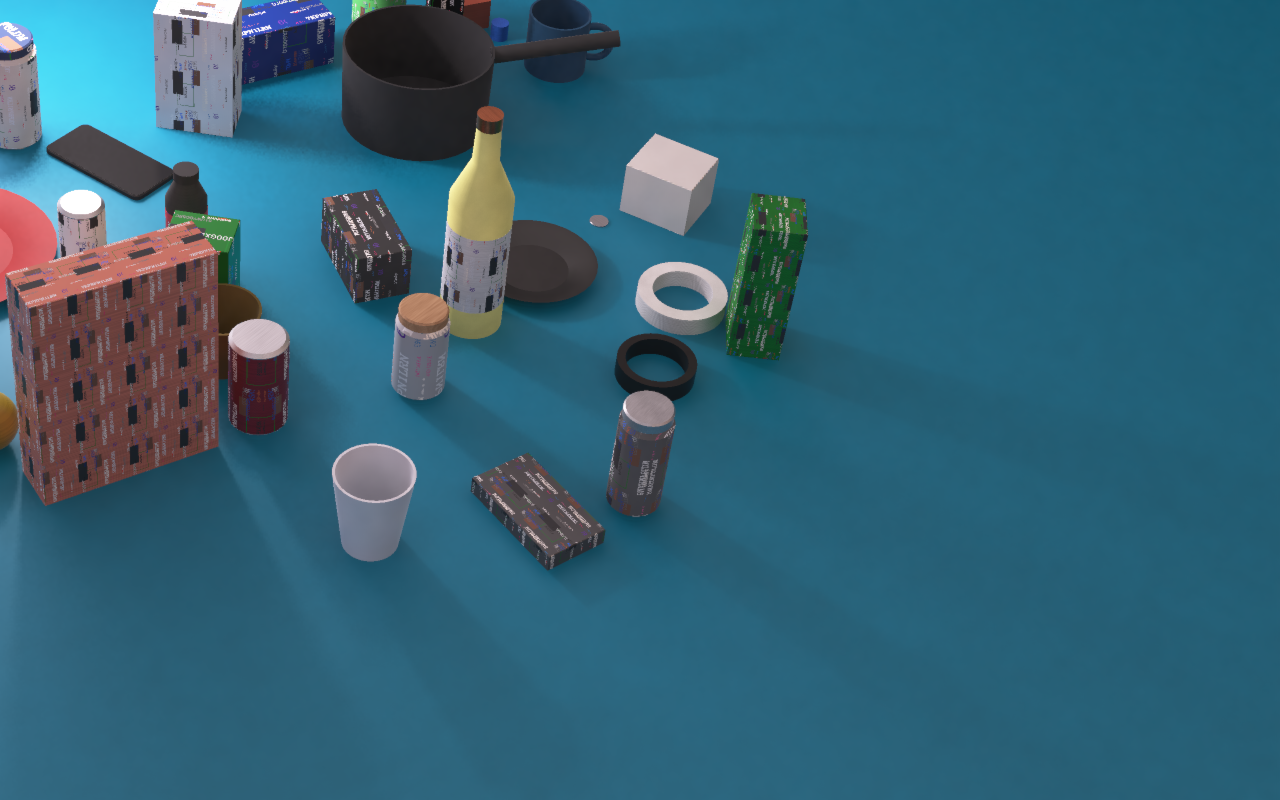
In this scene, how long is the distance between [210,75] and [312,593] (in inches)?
32.20

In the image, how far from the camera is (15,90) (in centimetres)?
261.1

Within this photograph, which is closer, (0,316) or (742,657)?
(742,657)

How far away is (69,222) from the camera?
94.26 inches

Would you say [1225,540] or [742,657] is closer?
[742,657]

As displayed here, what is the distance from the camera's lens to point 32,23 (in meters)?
2.886

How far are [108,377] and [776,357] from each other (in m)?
0.817

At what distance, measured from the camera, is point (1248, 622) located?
2.346 meters

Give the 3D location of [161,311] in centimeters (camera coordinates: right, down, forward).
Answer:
(-49.0, -9.1, 215.6)

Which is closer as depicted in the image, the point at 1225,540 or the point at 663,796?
the point at 663,796

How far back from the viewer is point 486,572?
225.0 cm

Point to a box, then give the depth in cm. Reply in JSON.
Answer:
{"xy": [366, 246], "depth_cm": 251.8}

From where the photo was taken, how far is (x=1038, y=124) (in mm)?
3033

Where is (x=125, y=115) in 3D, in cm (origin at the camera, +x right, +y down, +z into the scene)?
(-67.5, -37.3, 276.1)

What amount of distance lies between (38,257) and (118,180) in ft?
0.598

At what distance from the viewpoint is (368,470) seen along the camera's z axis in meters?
2.241

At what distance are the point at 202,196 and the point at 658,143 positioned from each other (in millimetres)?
605

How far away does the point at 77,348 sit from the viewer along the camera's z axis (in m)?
2.121
